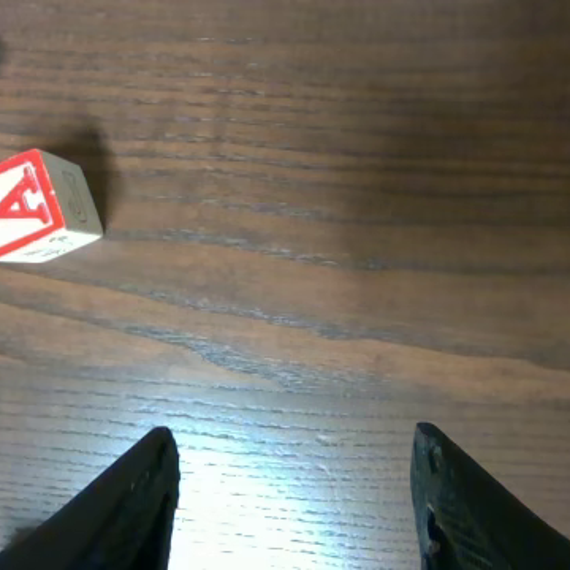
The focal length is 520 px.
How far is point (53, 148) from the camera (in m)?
0.20
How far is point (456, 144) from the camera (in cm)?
18.6
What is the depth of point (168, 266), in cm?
19.5
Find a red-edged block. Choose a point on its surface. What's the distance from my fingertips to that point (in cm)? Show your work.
Where the fingertips would meet: pixel (284, 471), depth ~ 9.5 cm
Red-edged block: pixel (27, 195), depth ~ 16.9 cm
Forward = object depth - fingertip depth = 16.9 - 9.5 = 7.4 cm
Right of the fingertips ~ -8.5 cm
Down from the fingertips ~ -6.4 cm
Straight-line distance = sqrt(forward**2 + right**2 + down**2) = sqrt(7.4**2 + (-8.5)**2 + (-6.4)**2) = 13.0 cm
